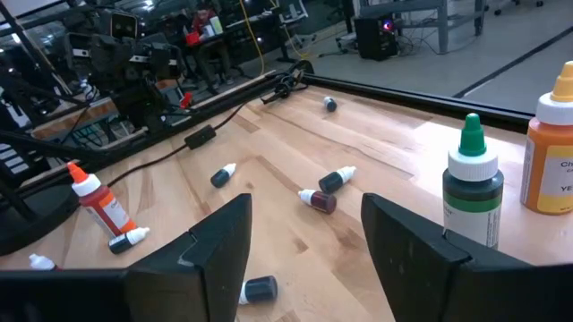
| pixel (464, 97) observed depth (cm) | 226.7 |
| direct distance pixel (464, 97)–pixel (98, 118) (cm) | 250.9 |
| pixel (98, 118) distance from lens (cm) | 150.0 |
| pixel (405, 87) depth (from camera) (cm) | 274.8 |
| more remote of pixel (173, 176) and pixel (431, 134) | pixel (173, 176) |
